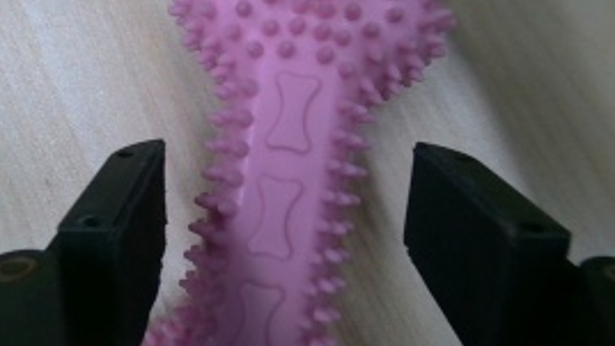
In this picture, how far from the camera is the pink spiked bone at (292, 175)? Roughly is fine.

About 10cm from the camera.

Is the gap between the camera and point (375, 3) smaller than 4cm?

no

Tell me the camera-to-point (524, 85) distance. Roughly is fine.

Roughly 13cm from the viewpoint.

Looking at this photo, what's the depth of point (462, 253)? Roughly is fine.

Around 8cm.

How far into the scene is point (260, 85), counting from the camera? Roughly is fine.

10cm from the camera.

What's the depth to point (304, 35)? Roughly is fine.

I'd estimate 10cm.

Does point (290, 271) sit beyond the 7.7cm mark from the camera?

yes

